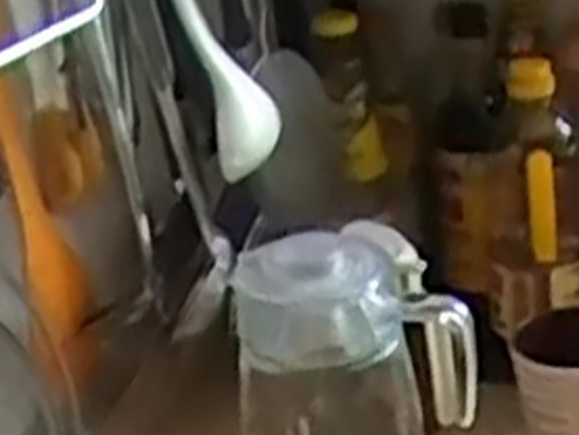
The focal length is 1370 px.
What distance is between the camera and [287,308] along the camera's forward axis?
86.6 cm

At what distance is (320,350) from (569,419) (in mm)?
200

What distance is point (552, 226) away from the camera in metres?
1.04

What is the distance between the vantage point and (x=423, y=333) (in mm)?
914

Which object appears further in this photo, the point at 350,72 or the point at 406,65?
the point at 406,65

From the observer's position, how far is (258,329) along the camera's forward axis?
89.0 centimetres

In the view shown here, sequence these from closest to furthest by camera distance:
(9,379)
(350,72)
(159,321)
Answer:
1. (9,379)
2. (159,321)
3. (350,72)

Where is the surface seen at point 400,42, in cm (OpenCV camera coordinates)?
(10.0, -15.8, 124.1)

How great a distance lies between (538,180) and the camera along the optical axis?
3.440 feet

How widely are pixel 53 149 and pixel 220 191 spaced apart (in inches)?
5.02

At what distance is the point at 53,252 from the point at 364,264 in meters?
0.20

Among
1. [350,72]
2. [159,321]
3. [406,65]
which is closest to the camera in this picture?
[159,321]

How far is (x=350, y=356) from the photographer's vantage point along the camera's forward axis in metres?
0.93

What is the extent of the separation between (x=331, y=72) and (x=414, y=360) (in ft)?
0.96

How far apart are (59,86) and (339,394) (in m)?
0.29

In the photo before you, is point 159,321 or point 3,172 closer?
point 3,172

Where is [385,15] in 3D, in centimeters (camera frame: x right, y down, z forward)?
(8.7, -18.3, 124.1)

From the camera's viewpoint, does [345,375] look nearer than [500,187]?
Yes

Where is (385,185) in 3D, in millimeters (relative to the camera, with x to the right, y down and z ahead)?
(79, -27, 1134)

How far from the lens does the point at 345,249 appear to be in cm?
91.2

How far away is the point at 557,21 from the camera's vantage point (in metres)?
1.16

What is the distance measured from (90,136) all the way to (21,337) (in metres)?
0.17

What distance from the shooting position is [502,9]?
3.685ft
